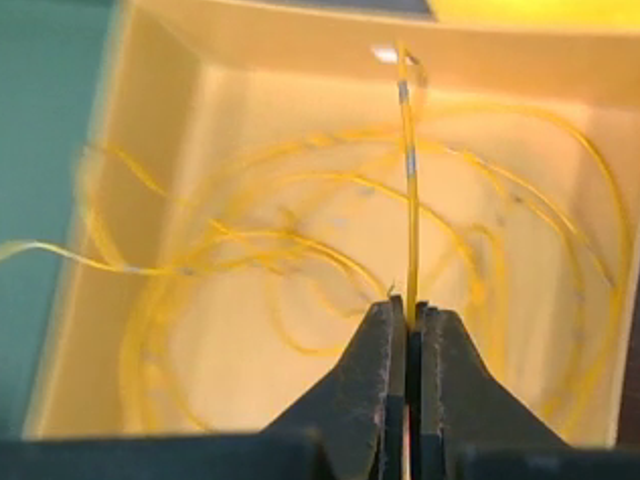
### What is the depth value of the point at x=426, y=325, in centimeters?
It's 13.0 cm away.

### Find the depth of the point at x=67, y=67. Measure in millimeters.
Maybe 365 mm.

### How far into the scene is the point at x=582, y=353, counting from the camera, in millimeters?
About 271 mm.

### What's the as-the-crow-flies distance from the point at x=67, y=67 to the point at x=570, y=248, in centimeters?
Looks like 23.1 cm.

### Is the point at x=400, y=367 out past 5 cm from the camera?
yes

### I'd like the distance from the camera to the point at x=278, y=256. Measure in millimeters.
Roughly 312 mm from the viewpoint.

